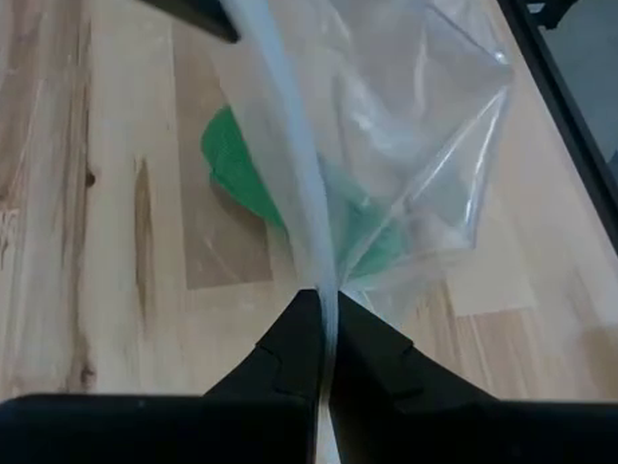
### Compute the depth of point (103, 50) in camera coordinates.
Options: 129 mm | 186 mm | 269 mm | 389 mm
269 mm

### How far does the camera sit from point (460, 212)?
Options: 88 mm | 146 mm | 241 mm
241 mm

### Looking at this photo, what's the depth of point (149, 293)?
Options: 447 mm | 210 mm
210 mm

### When you look at this photo, can you tell me which of the two, point (577, 204) or point (244, 271), is positioned farther away from the camera that took it?
Options: point (577, 204) | point (244, 271)
point (577, 204)

### Point (551, 350) and point (244, 271): distance?
Options: 156 mm | 357 mm | 236 mm
156 mm

### Give me the range from the camera to point (70, 229).
Options: 149 mm | 219 mm | 69 mm | 101 mm
219 mm

### What's the distance to point (551, 350) from the camera position?
Options: 153 mm | 73 mm | 223 mm | 106 mm
223 mm

### Point (103, 50) from point (460, 212), distance?
Options: 133 mm | 241 mm
241 mm

